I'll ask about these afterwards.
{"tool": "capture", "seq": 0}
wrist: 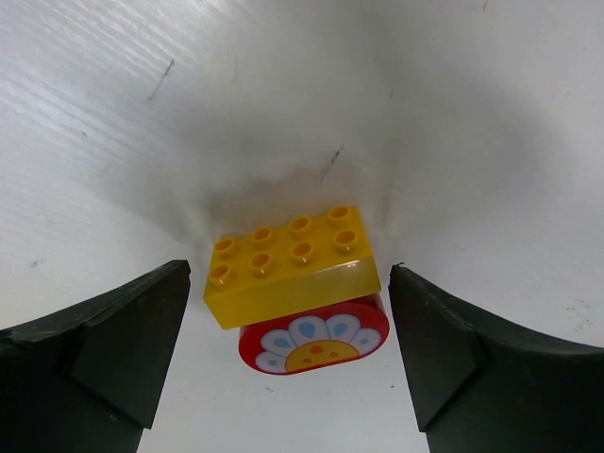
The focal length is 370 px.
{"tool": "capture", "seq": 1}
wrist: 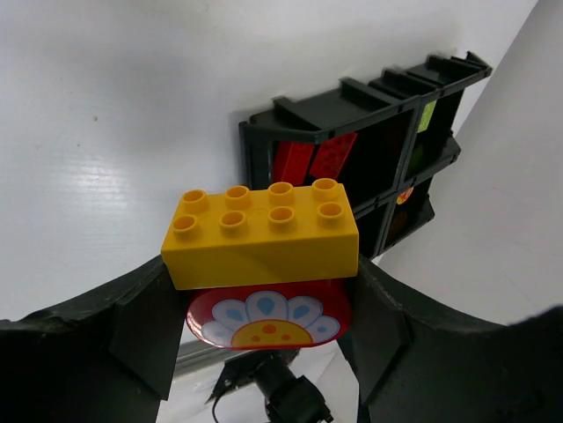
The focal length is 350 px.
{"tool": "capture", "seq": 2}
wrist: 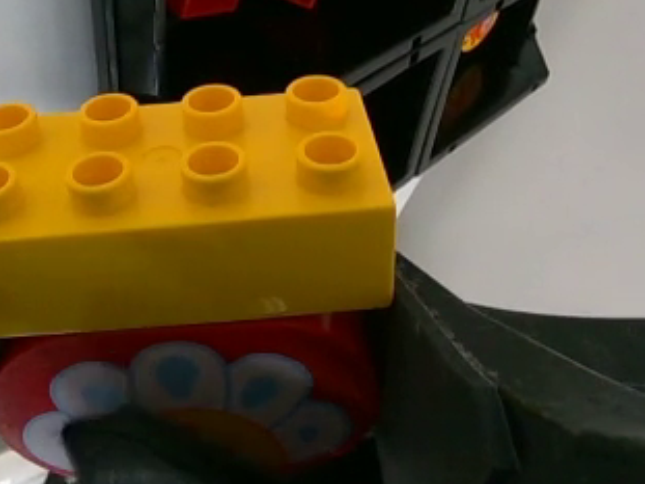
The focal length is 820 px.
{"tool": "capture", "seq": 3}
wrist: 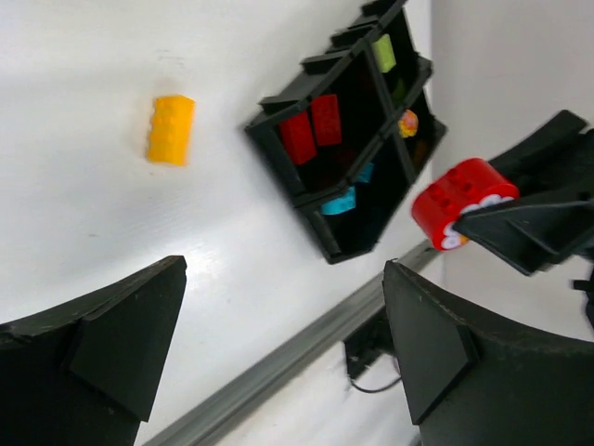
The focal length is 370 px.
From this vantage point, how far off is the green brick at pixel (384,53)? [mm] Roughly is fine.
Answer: 558 mm.
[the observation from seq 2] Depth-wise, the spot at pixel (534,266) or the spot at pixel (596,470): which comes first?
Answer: The spot at pixel (596,470).
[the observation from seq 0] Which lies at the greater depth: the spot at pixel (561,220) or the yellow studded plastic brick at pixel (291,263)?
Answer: The spot at pixel (561,220).
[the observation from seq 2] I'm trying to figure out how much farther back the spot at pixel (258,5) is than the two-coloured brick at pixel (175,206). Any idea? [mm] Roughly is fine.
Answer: 278 mm.
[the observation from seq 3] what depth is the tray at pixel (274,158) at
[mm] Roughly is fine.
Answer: 420 mm.
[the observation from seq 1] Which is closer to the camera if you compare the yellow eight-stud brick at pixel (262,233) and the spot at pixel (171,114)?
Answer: The yellow eight-stud brick at pixel (262,233).
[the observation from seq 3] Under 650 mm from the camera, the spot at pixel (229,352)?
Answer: Yes.
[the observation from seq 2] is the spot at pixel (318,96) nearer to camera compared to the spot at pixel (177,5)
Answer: Yes.
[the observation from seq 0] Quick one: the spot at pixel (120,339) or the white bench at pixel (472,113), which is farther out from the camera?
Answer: The white bench at pixel (472,113).
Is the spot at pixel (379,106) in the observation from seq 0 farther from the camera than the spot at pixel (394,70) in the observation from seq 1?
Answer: No.
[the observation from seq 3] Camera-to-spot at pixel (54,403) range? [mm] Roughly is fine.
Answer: 71 mm.
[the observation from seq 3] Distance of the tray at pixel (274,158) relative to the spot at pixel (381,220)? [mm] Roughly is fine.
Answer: 207 mm.
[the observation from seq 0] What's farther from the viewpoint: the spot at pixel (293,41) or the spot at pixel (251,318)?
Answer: The spot at pixel (251,318).
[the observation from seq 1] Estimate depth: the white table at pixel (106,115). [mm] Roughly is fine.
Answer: 243 mm.
